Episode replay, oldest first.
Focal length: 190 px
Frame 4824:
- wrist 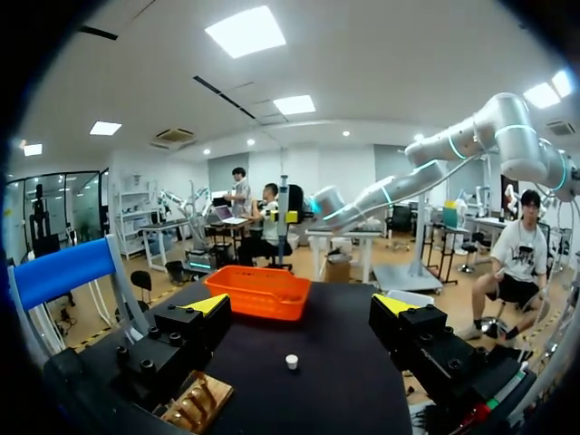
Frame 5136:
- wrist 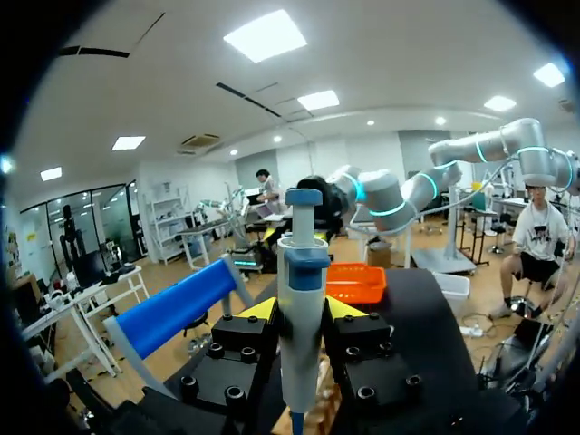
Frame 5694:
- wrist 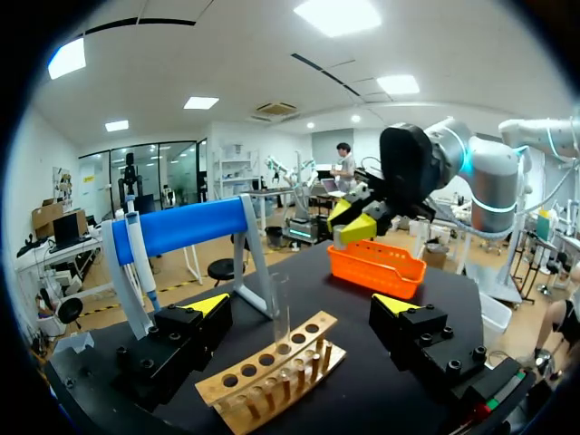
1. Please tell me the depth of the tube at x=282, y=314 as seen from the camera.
Estimated at 20.6 centimetres.
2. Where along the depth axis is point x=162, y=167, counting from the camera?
432.1 centimetres, roughly.
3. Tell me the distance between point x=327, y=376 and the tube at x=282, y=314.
About 17.4 centimetres apart.
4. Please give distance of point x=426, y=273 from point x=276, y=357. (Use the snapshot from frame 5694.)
Somewhere around 58.5 centimetres.
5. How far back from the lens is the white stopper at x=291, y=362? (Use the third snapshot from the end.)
Depth: 29.1 centimetres.
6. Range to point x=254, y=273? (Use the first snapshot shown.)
60.6 centimetres, roughly.
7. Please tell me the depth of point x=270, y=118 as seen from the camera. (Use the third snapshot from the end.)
I'd say 327.6 centimetres.
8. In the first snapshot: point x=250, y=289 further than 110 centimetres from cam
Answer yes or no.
no
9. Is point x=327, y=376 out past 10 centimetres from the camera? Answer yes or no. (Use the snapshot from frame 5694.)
yes
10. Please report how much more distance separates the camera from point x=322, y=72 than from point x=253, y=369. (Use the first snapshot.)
Point x=322, y=72 is 154.2 centimetres farther back.
